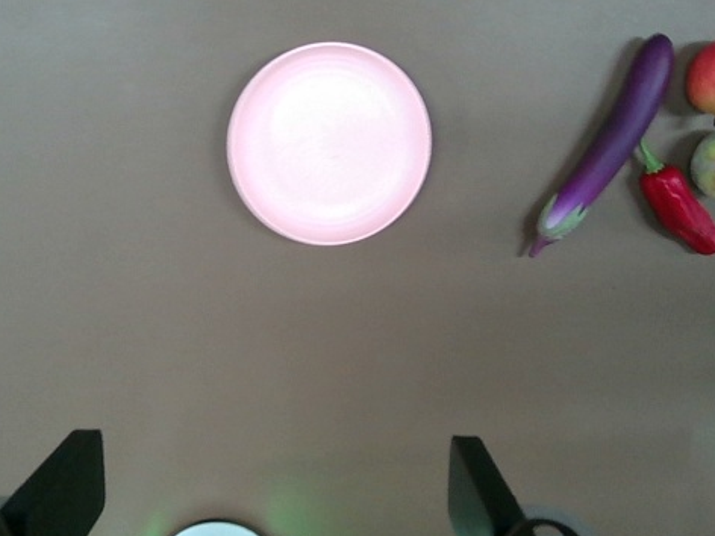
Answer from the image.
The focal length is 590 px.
(1) Suppose a camera move to centre the purple eggplant is too small. Which side of centre will the purple eggplant still be on, right or left?
Solution: right
(2) Relative to the purple eggplant, is steering to the left a move away from or toward it?
Solution: away from
